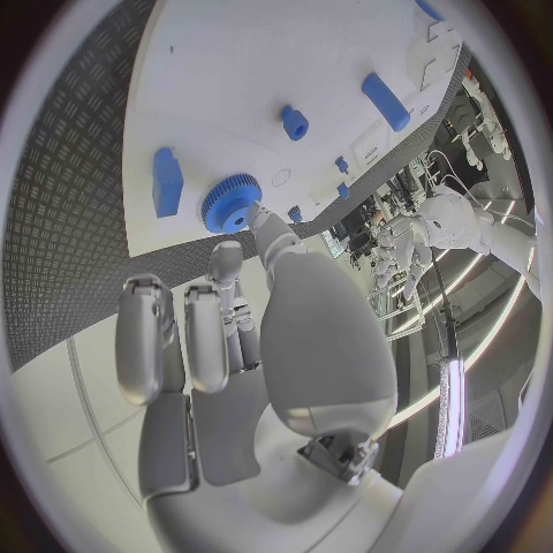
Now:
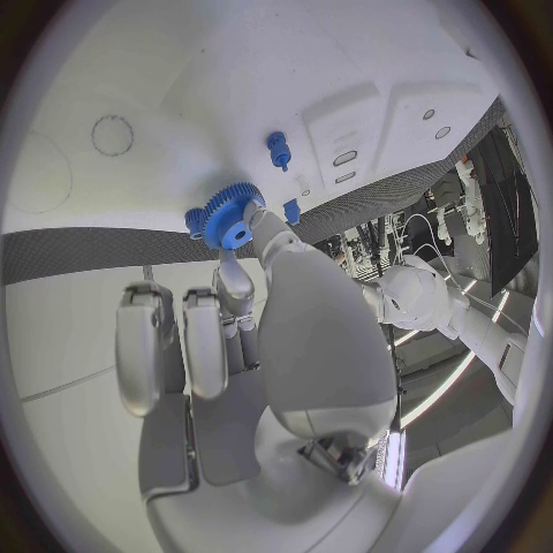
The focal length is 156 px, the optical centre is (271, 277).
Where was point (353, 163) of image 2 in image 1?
[375, 151]
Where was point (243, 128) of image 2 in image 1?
[327, 160]
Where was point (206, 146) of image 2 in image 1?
[312, 173]
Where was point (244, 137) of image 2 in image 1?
[327, 164]
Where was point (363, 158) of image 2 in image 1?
[380, 146]
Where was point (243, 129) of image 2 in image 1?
[327, 161]
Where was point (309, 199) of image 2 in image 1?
[351, 179]
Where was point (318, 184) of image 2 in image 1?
[357, 169]
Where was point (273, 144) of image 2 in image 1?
[339, 162]
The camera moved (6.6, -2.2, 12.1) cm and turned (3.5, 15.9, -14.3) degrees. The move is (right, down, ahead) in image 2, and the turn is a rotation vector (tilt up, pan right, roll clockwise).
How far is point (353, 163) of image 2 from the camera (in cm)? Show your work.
Same point in image 1: (375, 151)
Lens distortion: too large to triangulate
Depth by eye ≈ 13.1 cm
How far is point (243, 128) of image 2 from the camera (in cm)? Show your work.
Same point in image 1: (327, 160)
Lens distortion: too large to triangulate
Depth by eye ≈ 7.8 cm
